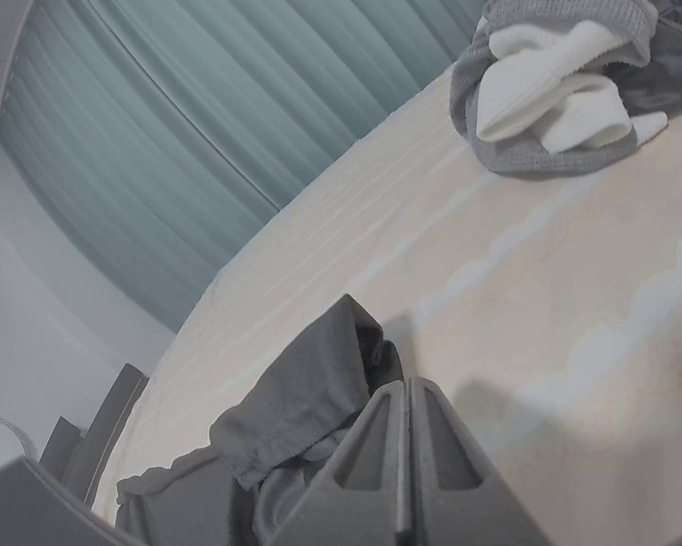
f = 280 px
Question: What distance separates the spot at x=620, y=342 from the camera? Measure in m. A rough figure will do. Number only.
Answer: 0.06

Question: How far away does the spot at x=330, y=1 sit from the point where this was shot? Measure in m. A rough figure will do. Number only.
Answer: 0.91

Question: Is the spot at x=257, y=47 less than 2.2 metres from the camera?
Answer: yes

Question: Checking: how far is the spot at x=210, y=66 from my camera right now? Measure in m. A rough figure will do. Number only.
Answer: 1.13

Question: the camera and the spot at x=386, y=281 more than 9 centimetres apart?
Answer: yes

